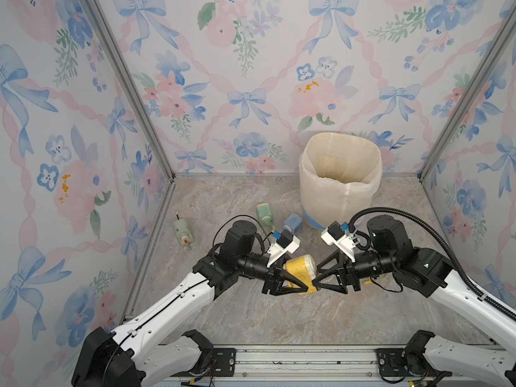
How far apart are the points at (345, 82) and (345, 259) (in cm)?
65.9
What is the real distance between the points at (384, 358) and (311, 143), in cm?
70.3
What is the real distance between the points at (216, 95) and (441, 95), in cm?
82.2
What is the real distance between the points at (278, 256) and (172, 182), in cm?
83.5
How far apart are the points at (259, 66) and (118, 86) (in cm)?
47.7
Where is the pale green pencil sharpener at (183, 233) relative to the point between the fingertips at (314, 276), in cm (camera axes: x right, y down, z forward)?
-42.7, -6.6, 30.7
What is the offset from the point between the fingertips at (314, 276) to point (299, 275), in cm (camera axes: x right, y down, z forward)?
-3.7, -1.0, -2.5
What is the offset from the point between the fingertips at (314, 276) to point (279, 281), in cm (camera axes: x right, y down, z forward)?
-8.3, 0.0, -3.7
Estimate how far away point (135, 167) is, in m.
0.991
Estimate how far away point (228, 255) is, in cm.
59.2
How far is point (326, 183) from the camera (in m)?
0.800
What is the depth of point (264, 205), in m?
1.029
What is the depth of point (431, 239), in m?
1.026
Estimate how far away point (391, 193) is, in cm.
117.1
